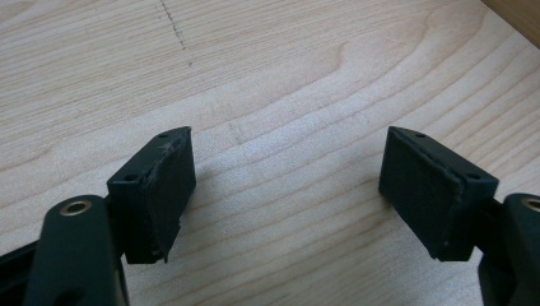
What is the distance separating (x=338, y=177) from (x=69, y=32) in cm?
14.6

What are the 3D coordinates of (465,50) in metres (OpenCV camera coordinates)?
(0.096, -0.051, 0.135)

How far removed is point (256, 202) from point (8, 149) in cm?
10.0

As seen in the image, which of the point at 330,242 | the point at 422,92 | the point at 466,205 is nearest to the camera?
the point at 466,205

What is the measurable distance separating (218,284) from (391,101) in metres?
0.101

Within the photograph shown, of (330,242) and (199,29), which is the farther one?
(199,29)

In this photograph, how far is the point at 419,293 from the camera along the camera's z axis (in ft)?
0.290

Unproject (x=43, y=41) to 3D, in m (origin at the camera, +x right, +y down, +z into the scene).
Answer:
(-0.109, -0.054, 0.133)

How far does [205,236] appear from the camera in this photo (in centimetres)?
9.5

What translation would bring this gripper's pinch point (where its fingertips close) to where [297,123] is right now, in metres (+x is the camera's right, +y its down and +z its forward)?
(0.007, -0.008, 0.008)

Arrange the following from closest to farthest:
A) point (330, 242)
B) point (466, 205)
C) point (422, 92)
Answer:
point (466, 205) → point (330, 242) → point (422, 92)

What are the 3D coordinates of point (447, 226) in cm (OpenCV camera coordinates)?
(4.3, 1.8, 6.6)

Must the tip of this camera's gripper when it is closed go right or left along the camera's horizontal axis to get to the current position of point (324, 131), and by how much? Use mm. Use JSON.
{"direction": "right", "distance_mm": 17}

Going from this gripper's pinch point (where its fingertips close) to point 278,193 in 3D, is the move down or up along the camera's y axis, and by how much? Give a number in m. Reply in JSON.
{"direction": "down", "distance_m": 0.019}

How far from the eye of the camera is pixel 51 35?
0.135m

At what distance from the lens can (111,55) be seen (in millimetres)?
129

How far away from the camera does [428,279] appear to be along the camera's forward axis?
0.296 feet

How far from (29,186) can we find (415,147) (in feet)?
0.438

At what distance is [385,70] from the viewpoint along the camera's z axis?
128 millimetres

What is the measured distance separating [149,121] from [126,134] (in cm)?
1.0

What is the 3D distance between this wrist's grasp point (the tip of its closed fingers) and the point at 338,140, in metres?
0.023

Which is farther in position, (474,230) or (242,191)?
(242,191)

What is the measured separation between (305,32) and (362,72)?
35 millimetres

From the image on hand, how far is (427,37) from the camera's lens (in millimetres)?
138

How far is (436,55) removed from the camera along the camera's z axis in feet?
0.435

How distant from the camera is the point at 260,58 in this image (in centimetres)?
13.0

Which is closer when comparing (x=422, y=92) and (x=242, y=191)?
(x=242, y=191)
